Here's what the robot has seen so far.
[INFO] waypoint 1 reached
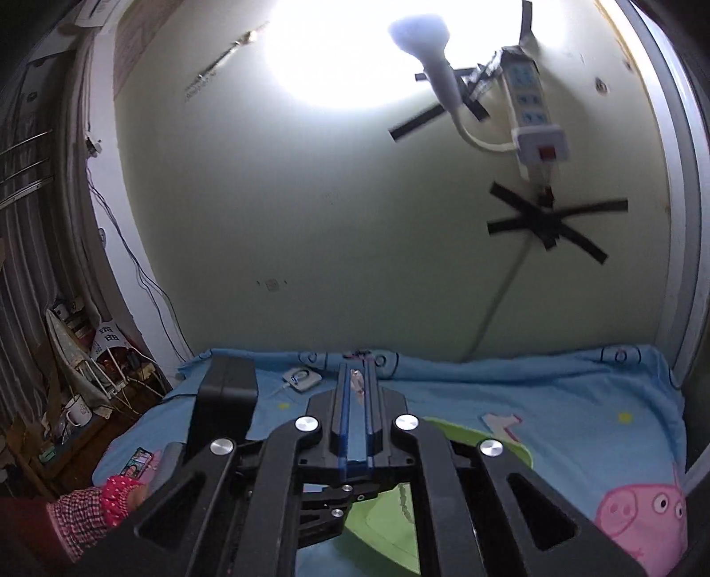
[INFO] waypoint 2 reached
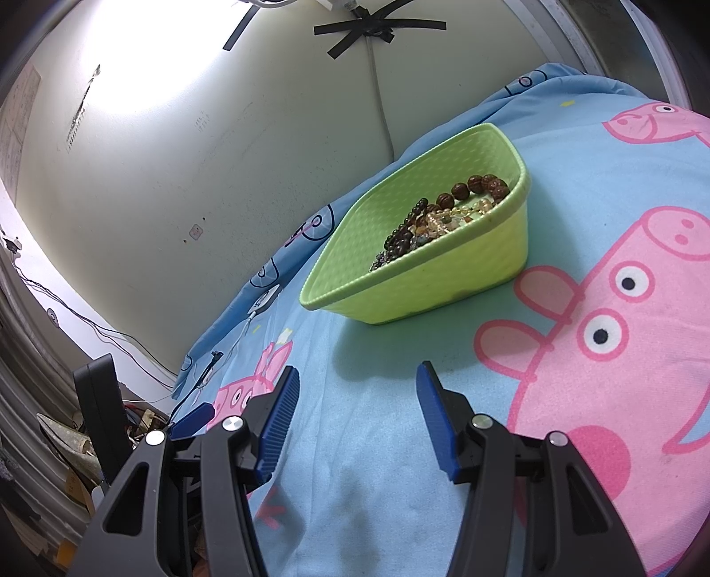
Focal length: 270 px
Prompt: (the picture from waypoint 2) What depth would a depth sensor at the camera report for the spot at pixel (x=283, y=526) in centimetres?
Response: 12.7 centimeters

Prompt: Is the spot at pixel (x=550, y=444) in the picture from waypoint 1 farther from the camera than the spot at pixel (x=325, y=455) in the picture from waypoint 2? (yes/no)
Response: yes

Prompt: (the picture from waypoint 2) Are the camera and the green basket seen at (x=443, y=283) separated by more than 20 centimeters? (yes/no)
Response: no

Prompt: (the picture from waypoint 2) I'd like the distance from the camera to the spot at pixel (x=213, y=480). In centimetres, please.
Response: 5.3 centimeters

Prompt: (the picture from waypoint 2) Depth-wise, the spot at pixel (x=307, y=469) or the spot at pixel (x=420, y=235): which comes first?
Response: the spot at pixel (x=307, y=469)

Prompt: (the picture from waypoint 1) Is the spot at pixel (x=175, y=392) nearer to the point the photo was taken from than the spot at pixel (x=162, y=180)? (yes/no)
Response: no

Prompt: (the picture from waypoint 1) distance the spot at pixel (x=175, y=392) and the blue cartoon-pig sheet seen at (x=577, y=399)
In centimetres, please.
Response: 93.5 centimeters

